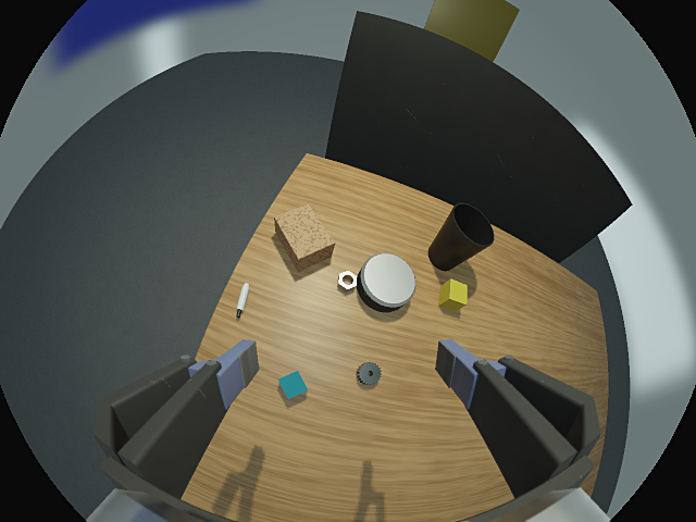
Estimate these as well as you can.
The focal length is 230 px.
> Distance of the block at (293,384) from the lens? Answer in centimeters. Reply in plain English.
That's 23.3 cm.
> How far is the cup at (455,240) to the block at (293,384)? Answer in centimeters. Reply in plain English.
That's roughly 29.3 cm.
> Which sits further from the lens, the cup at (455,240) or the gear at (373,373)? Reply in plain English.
The cup sits farther back.
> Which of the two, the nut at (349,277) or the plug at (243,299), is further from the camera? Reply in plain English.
Farther: the nut
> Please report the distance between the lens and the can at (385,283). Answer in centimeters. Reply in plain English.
Roughly 31.2 cm from the viewpoint.
